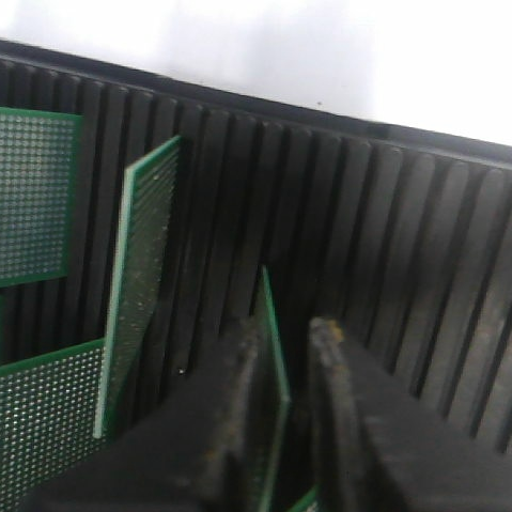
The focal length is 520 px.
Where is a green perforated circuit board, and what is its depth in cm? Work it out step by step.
Position in the image: (6, 159)
Endpoints: (10, 109), (10, 284)
Span in the image = 284 − 109 = 175 px
Physical span ≈ 5.9 cm
Distance from the camera = focal length × physical span ÷ span in the image = 520 × 5.9 ÷ 175 = 17.5 cm
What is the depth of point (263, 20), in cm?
19.7
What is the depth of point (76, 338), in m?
0.201
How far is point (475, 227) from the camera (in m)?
0.150
